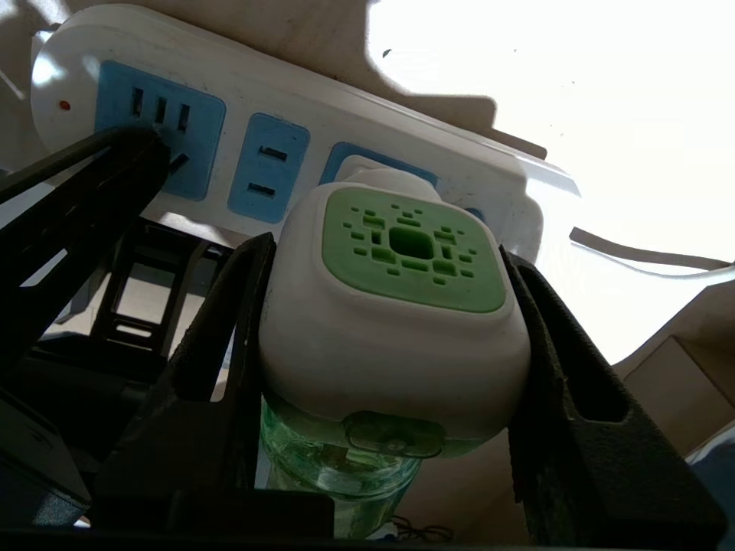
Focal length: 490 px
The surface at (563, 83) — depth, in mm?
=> Approx. 188mm.
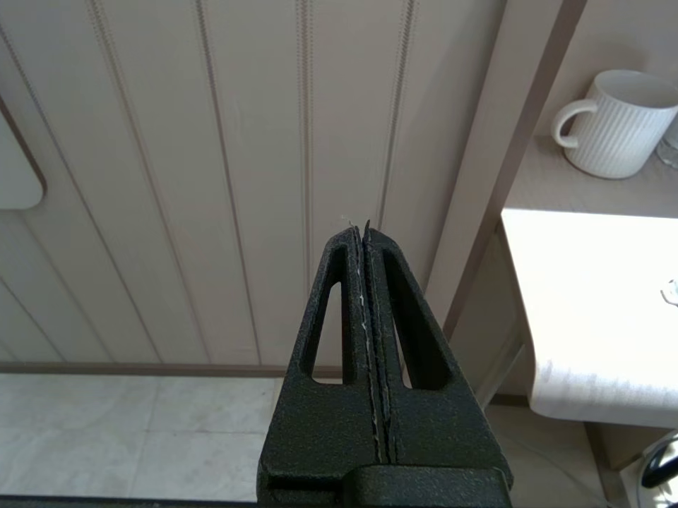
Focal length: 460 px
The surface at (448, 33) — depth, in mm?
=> Approx. 552mm.
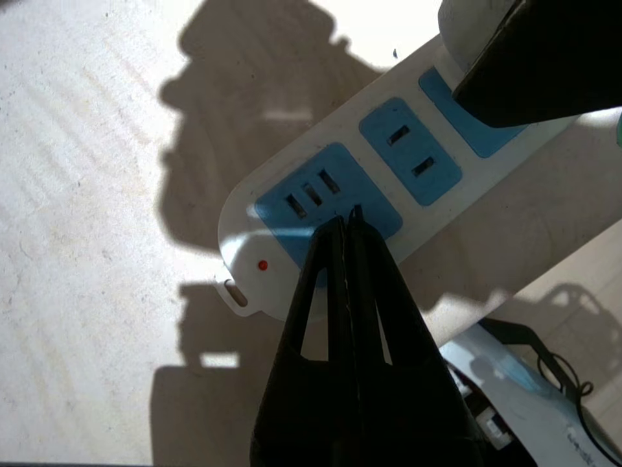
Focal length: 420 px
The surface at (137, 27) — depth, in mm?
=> Approx. 168mm.
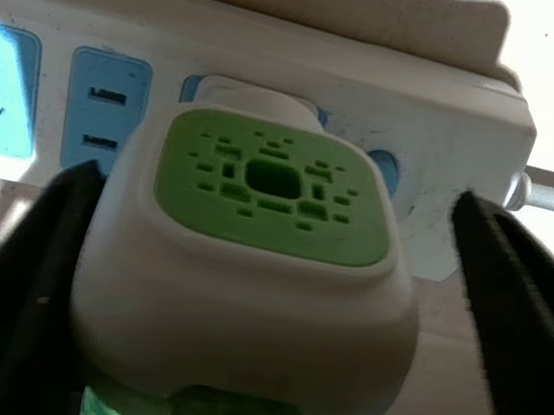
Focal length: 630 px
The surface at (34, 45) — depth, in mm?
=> Approx. 143mm.
